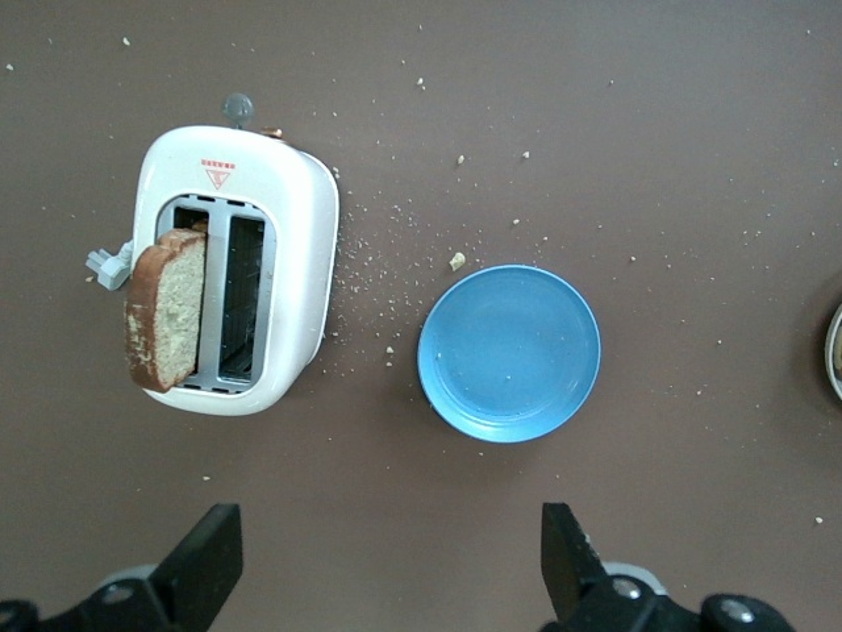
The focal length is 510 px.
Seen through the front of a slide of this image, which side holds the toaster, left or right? left
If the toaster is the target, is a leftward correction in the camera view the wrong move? no
